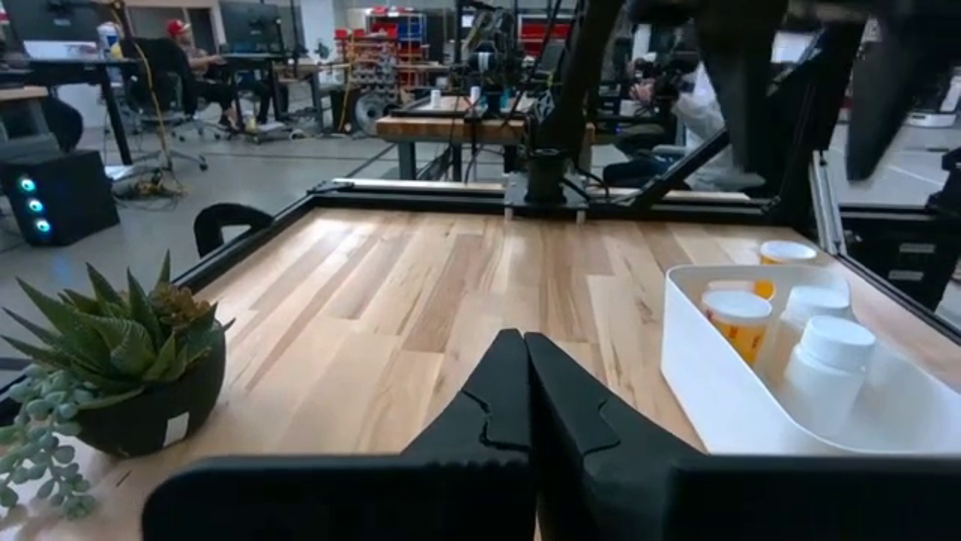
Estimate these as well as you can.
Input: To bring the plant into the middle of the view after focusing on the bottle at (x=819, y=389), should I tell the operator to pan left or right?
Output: left
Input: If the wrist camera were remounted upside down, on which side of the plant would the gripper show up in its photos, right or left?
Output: left
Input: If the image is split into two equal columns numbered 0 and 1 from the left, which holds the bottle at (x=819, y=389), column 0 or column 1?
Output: column 1
